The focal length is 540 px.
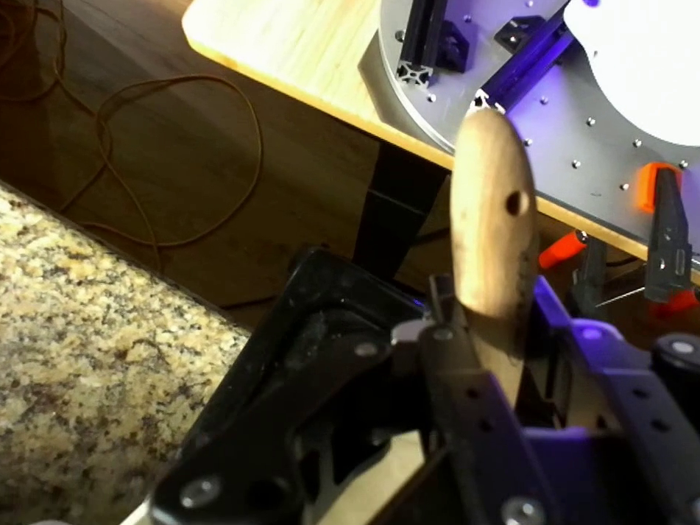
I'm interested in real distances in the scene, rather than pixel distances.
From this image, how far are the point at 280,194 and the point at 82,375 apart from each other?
3.239ft

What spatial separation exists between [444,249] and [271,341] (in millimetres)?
1041

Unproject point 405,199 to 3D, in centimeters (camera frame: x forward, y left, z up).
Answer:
(62.6, -6.5, 7.4)

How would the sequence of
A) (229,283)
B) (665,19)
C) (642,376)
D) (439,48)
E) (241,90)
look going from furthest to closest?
(241,90) > (229,283) > (439,48) > (665,19) > (642,376)

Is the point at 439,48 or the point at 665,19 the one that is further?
the point at 439,48

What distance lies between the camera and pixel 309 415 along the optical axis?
0.102 m

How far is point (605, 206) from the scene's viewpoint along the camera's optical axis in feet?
1.270

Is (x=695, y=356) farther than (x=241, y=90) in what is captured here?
No

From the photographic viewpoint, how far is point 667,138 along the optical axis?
1.229 ft

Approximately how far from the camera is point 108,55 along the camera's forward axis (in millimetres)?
1392

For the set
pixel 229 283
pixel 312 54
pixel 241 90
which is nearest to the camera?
pixel 312 54

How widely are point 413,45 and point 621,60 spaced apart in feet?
0.483

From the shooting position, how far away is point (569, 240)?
1.680 ft

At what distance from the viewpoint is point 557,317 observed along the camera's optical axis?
0.138 meters

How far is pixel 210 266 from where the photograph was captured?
1270 millimetres

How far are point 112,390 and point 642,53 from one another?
0.420 meters

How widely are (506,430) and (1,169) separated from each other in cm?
148.6

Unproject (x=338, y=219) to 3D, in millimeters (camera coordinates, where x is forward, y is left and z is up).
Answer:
(1321, 25, 104)

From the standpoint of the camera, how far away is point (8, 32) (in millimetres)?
1387

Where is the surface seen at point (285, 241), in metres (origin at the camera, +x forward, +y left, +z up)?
(1.297, 0.150, 0.049)

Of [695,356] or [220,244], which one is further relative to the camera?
[220,244]

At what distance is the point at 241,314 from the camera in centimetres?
123.9

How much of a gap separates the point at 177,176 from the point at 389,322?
1.106 m
